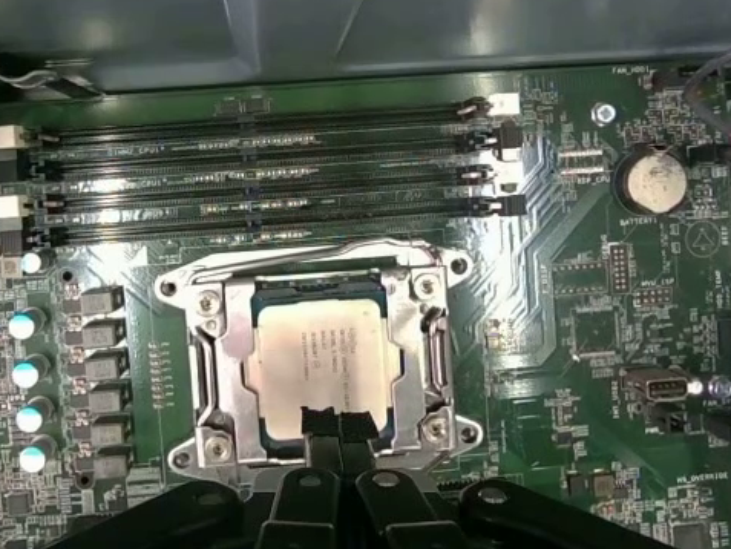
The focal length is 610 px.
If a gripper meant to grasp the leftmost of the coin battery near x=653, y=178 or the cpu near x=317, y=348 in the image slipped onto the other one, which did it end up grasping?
the coin battery
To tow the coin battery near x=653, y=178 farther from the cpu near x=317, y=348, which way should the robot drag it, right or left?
right
